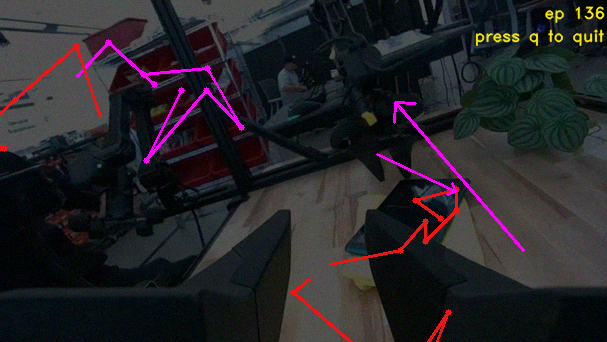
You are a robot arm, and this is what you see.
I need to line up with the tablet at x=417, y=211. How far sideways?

14.5 centimeters right

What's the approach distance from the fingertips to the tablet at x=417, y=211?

approximately 27.9 centimeters

